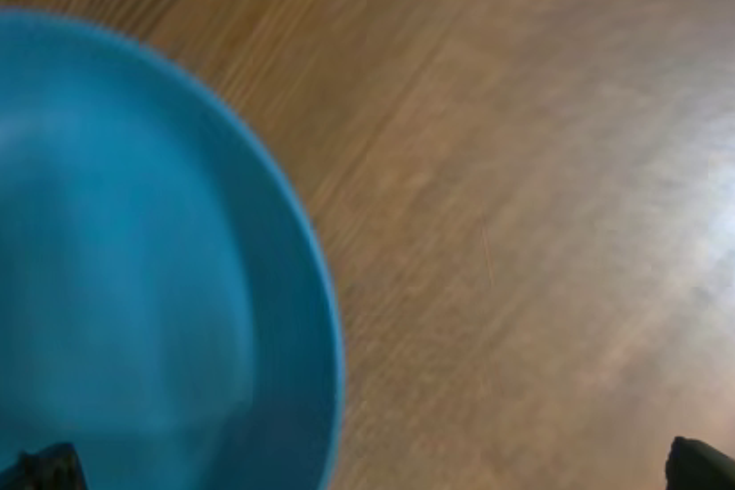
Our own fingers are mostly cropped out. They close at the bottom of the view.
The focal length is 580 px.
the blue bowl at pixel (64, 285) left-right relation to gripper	left
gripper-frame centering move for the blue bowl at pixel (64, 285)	left 0.112 m and down 0.026 m
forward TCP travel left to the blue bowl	0.120 m
